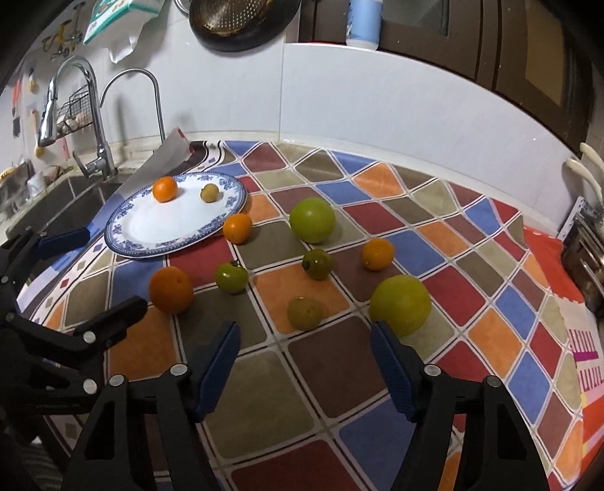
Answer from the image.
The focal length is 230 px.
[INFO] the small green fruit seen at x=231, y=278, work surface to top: 2.4 cm
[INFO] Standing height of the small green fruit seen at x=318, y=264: 2.4 cm
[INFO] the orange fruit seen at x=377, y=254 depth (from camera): 22.1 cm
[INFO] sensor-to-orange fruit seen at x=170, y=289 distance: 16.2 cm
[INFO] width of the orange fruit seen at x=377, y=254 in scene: 3.4 cm
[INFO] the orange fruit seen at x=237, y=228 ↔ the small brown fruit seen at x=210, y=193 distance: 10.5 cm
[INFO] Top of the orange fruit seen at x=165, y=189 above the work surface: 3.4 cm
